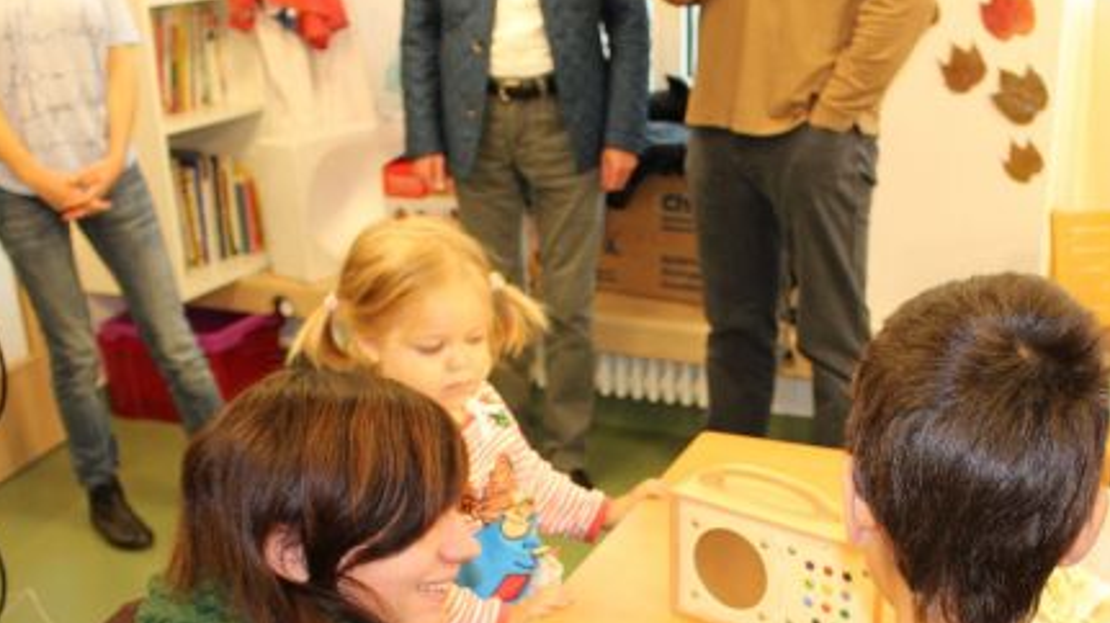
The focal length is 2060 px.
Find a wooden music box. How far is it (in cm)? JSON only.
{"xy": [771, 562], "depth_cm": 232.6}
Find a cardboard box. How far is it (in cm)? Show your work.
Position in the image: (652, 243)
Edges: (645, 294), (660, 176)
Size in pixels = √((660 - 645)² + (294 - 176)²) = 119 px
Actual size ≈ 25.5 cm
Depth = focal length × actual size / size in pixels = 2060 × 25.5 / 119 = 441.4 cm
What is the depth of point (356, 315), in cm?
261.4
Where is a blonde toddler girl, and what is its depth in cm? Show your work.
Position in the image: (449, 361)
Edges: (377, 222), (557, 603)
Size in pixels = √((557 - 377)² + (603 - 222)²) = 421 px
Actual size ≈ 53.6 cm
Depth = focal length × actual size / size in pixels = 2060 × 53.6 / 421 = 262.3 cm
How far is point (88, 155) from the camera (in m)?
3.744
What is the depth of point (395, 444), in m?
1.935
